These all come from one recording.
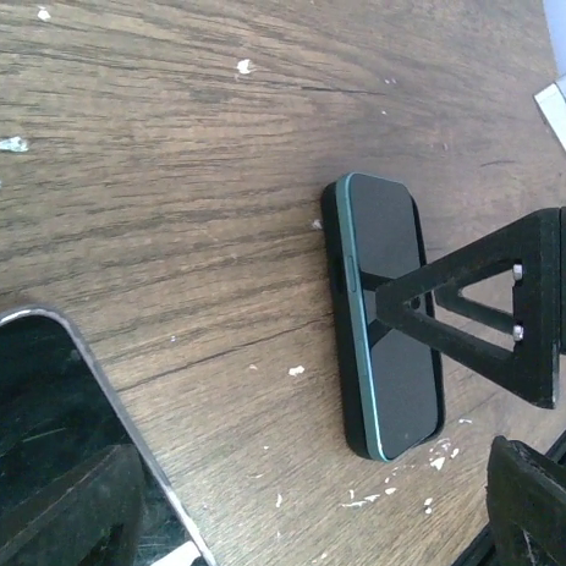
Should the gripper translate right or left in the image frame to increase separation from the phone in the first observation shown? left
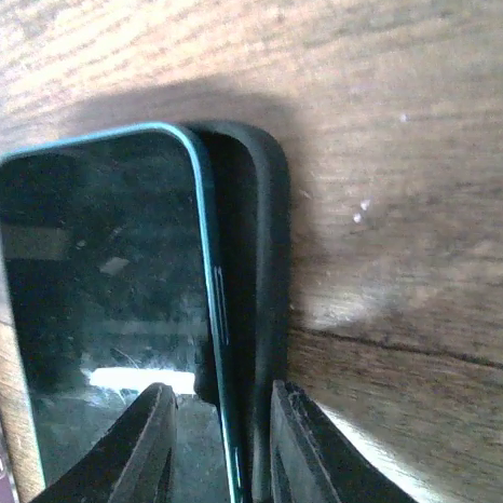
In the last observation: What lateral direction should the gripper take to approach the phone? left
